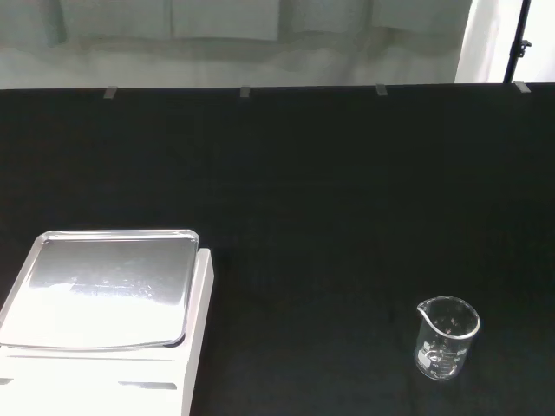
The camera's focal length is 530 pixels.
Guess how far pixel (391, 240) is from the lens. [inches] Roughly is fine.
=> 28
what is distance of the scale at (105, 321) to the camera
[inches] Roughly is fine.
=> 21
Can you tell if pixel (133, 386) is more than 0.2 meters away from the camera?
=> Yes
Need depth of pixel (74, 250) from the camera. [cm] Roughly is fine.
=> 61
